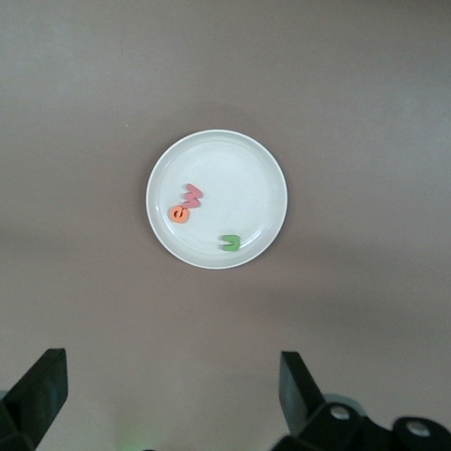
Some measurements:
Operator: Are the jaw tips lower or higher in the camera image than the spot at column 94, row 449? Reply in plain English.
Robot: The jaw tips are higher in the camera image.
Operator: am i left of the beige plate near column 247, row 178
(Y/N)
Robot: Y
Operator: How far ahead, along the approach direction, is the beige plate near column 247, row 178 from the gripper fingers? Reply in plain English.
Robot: The along-axis distance from the fingertips to the beige plate near column 247, row 178 works out to 36.8cm.
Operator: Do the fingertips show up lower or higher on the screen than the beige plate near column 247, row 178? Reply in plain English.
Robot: In the image, the fingertips appear lower than the beige plate near column 247, row 178.
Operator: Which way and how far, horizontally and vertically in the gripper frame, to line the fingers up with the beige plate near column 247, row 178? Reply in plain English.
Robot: To line the gripper up with the beige plate near column 247, row 178 in its own frame, it should move 8.1cm to the right and 8.8cm up.
